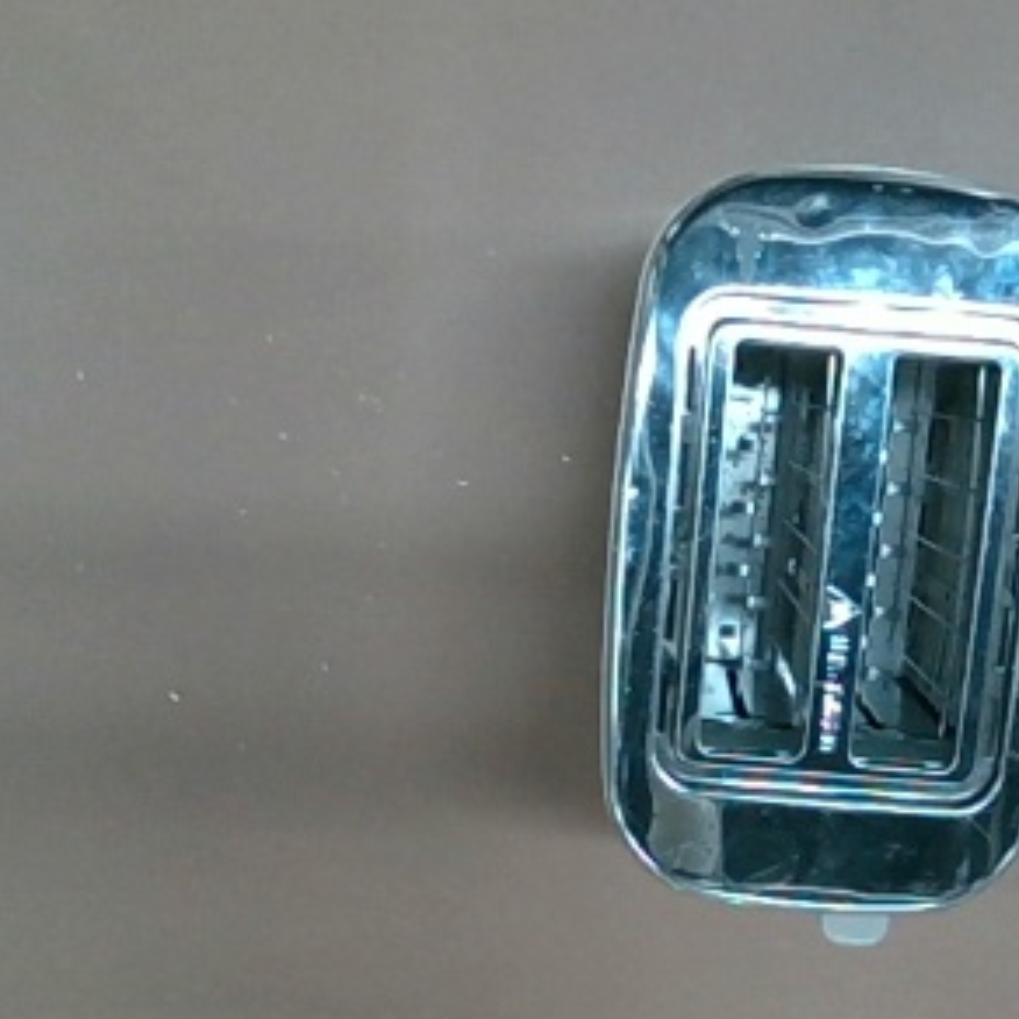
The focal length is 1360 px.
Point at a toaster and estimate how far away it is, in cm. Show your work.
Location: (849, 588)
Opposite edges: (806, 905), (882, 173)
Size in the image = √((882 − 806)² + (905 − 173)²) = 736 px
Physical size ≈ 24.6 cm
Depth = focal length × physical size / size in the image = 1360 × 24.6 / 736 = 45.5 cm
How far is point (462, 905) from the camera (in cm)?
65.4
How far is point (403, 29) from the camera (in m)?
0.59
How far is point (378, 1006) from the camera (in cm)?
66.3
